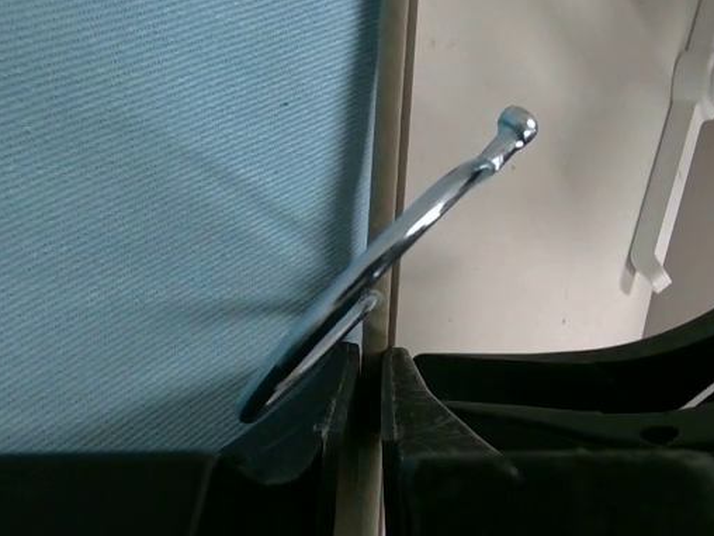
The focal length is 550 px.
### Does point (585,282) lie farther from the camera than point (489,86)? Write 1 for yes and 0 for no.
1

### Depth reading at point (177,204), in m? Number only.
0.130

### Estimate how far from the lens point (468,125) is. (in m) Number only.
0.249

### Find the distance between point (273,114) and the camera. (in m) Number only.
0.141

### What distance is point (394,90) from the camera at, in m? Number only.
0.148

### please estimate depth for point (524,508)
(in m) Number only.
0.031

